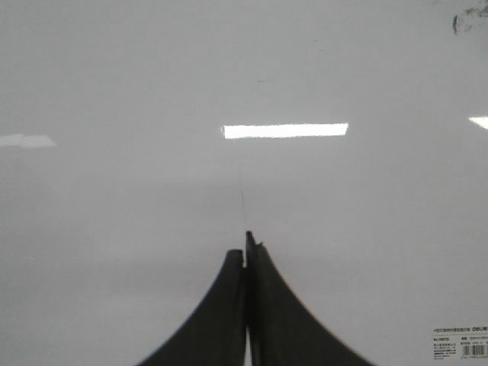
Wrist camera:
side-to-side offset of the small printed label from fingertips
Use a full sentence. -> With respect to the gripper tips, the lateral displacement of the small printed label is 7.3 in right.
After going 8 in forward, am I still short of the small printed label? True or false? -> False.
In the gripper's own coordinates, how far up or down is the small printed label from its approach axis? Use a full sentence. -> According to the wrist camera, the small printed label sits relative to the claw's center line at 7.0 in down.
